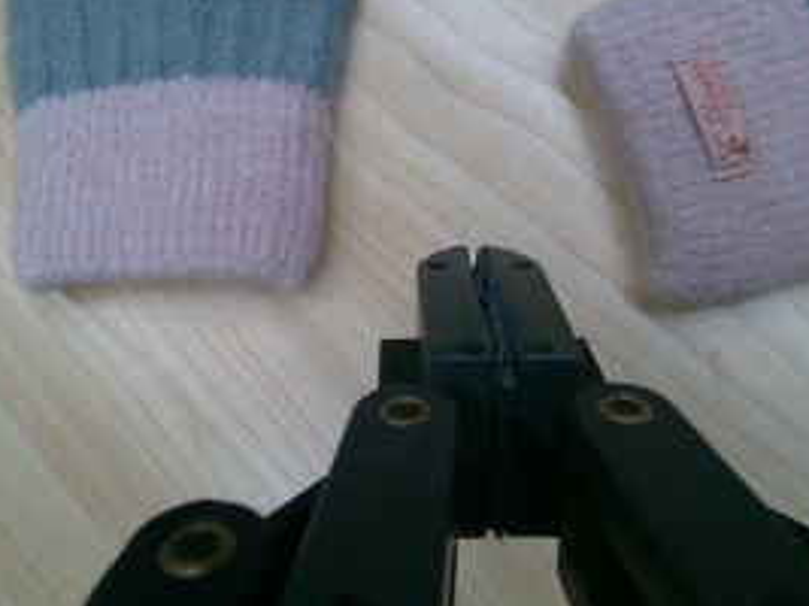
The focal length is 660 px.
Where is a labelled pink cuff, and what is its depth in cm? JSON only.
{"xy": [759, 231], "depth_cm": 14.9}
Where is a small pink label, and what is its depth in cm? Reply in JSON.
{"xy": [713, 107], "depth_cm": 15.3}
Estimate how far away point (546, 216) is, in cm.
17.0
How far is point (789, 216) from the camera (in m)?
0.150
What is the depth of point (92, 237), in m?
0.166
